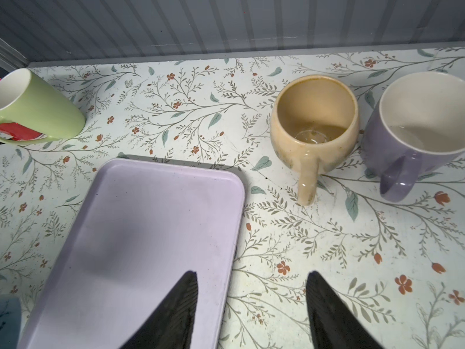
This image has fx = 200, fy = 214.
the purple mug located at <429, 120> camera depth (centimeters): 22.8
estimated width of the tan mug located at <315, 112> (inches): 3.6
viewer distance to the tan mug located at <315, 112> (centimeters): 25.7
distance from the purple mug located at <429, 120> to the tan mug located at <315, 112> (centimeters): 12.9
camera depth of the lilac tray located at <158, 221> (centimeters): 29.1
